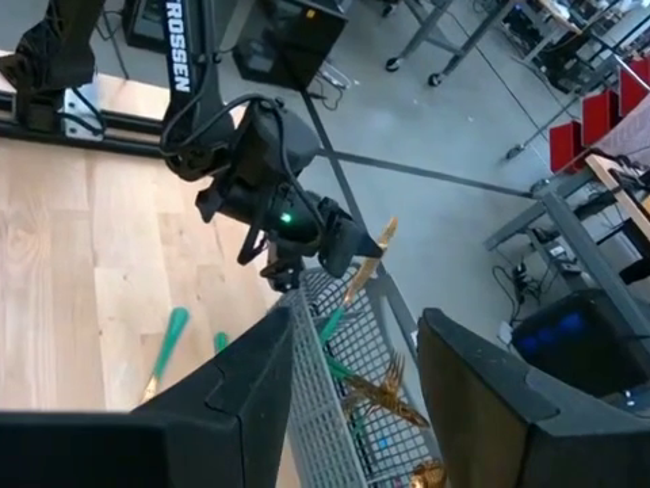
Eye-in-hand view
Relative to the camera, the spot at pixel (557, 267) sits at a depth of 2.69 metres.
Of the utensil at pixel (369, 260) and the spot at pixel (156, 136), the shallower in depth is the utensil at pixel (369, 260).
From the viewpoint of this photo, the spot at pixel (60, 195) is 0.59 metres away.
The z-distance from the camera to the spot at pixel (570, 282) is 2.64 metres.
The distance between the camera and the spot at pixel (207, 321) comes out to 0.60 metres.
